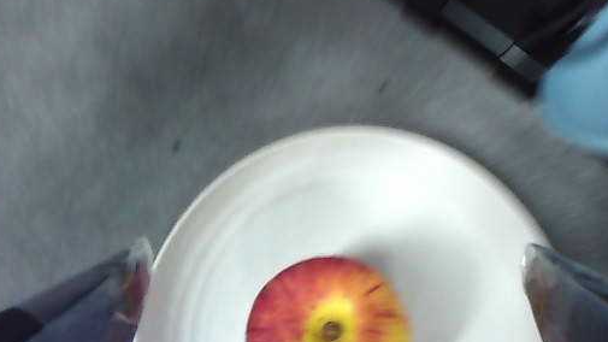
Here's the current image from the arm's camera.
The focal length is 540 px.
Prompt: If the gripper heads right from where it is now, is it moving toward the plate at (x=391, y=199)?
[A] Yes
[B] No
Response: A

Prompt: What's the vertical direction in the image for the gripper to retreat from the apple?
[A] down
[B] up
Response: B

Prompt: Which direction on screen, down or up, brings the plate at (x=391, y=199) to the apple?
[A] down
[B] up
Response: A

